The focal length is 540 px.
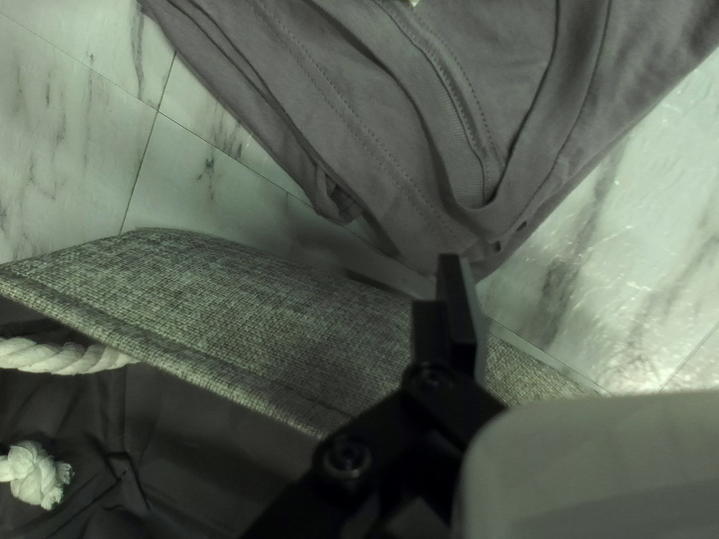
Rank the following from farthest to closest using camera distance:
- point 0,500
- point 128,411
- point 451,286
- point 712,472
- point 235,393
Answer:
point 128,411 → point 0,500 → point 235,393 → point 451,286 → point 712,472

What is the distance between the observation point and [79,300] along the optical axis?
0.225 m

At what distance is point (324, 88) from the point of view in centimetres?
24.7

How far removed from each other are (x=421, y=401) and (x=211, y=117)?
24.9cm

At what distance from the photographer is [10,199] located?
0.369 metres

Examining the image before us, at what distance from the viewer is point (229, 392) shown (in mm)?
199

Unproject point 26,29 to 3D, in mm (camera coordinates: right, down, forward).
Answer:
(-193, -139, 327)

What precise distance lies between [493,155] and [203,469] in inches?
11.15

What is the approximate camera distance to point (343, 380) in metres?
0.208

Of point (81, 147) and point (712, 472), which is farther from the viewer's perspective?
point (81, 147)

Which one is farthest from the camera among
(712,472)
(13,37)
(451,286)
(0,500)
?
(13,37)

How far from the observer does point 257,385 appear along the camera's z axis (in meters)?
0.202

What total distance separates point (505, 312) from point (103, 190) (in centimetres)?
25.0

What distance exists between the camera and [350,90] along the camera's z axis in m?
0.241

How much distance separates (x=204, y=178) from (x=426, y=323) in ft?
0.739

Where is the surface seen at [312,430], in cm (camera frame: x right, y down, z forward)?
(-1.6, 5.7, 19.0)

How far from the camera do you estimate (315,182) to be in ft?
0.868

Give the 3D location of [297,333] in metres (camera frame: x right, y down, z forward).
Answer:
(-0.025, 0.026, 0.223)

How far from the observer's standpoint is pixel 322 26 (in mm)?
243

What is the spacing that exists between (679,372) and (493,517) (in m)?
0.234

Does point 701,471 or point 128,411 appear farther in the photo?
point 128,411

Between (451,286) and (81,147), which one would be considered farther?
(81,147)

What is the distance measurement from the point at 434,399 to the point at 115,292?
0.178 meters
